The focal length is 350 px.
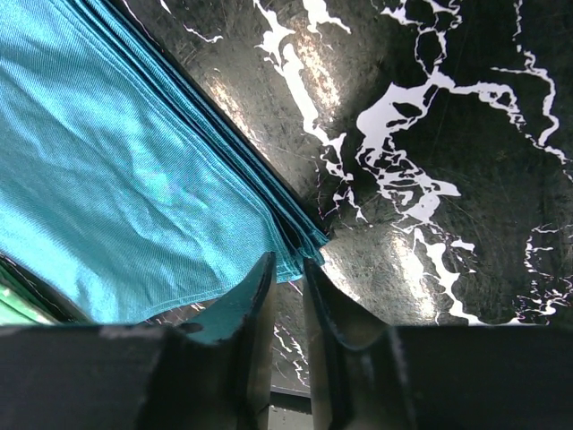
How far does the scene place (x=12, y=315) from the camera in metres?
0.378

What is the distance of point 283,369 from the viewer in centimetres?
27.1

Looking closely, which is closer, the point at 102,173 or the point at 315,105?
the point at 315,105

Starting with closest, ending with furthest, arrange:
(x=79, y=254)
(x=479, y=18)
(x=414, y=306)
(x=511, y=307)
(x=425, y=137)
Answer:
(x=479, y=18) < (x=425, y=137) < (x=511, y=307) < (x=414, y=306) < (x=79, y=254)

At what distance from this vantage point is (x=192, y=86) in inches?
4.95

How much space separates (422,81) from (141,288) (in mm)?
232

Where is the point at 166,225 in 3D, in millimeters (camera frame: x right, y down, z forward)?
(-66, 3, 188)

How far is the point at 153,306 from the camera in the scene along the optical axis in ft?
0.870

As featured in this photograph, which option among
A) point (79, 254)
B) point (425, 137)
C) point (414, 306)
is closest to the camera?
point (425, 137)

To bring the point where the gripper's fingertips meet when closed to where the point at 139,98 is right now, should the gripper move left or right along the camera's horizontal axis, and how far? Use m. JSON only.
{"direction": "left", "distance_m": 0.057}

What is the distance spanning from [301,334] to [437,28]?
183 mm

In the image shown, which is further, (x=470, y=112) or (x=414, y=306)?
(x=414, y=306)

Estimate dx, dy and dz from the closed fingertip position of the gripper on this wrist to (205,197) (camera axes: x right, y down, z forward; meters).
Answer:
(-0.037, -0.029, 0.011)

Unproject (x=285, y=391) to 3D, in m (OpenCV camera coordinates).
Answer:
(-0.004, 0.149, 0.302)

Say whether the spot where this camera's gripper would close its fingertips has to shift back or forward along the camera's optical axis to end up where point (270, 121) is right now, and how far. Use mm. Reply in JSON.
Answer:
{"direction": "back", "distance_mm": 26}

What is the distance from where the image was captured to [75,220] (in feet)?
0.738

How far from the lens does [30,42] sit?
13.6 cm

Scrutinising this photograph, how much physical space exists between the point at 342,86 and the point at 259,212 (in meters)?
0.068

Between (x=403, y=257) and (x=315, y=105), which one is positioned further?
(x=403, y=257)

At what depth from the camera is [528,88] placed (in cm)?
8.8

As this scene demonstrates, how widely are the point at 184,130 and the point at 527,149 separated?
4.55 inches

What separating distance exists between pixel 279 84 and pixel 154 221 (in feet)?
0.373

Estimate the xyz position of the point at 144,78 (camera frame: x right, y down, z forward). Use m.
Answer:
(-0.054, -0.052, 0.128)

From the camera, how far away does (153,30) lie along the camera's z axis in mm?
116

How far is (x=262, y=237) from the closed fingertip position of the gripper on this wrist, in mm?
21

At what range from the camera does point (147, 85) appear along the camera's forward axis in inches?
5.06

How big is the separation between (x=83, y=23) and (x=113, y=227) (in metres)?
0.122
